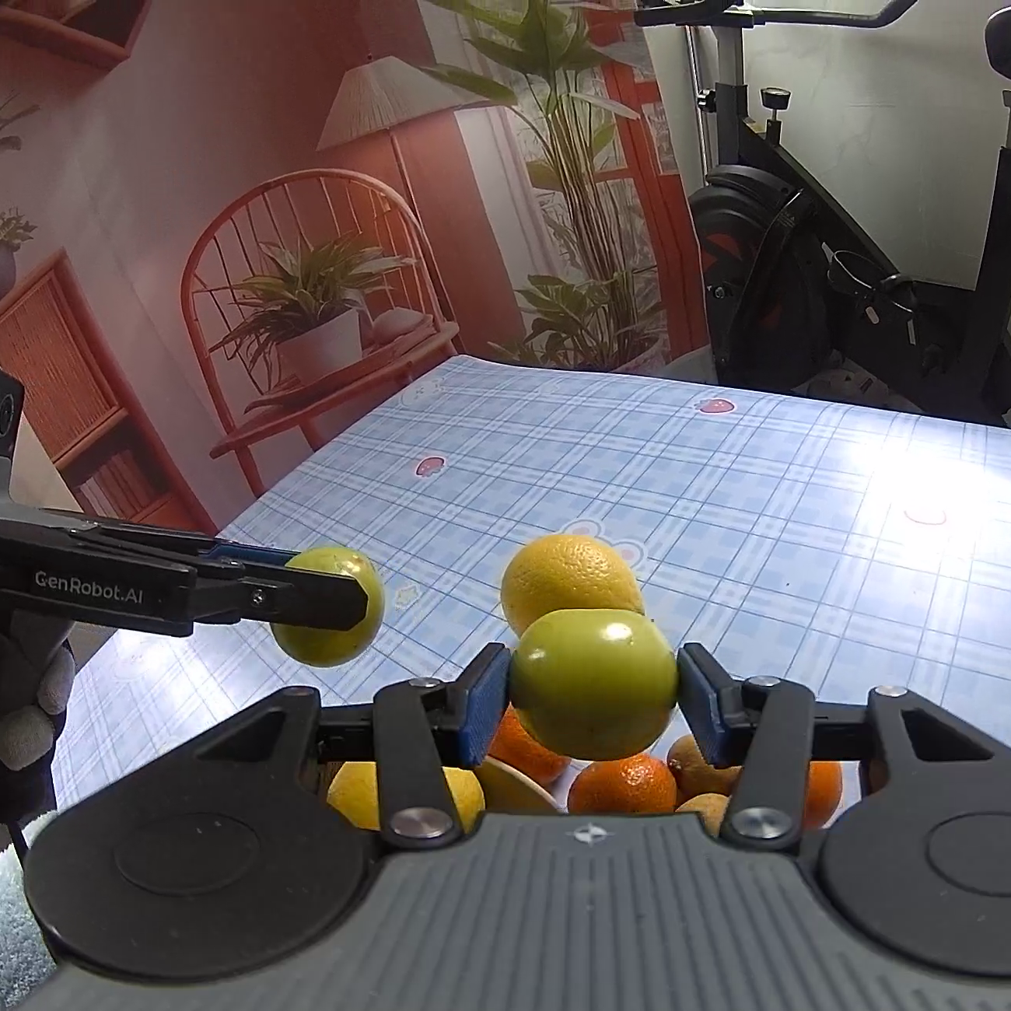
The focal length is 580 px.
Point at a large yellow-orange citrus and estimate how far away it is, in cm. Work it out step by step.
Pixel: (568, 580)
Edge pixels: (500, 589), (630, 568)
Span in the image = √((630 − 500)² + (589 − 568)²) = 132 px
Physical span ≈ 5.6 cm
Distance = focal length × physical span / span in the image = 580 × 5.6 / 132 = 24.6 cm
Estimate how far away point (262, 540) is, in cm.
42.8
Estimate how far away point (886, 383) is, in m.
0.950
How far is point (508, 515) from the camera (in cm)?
36.8
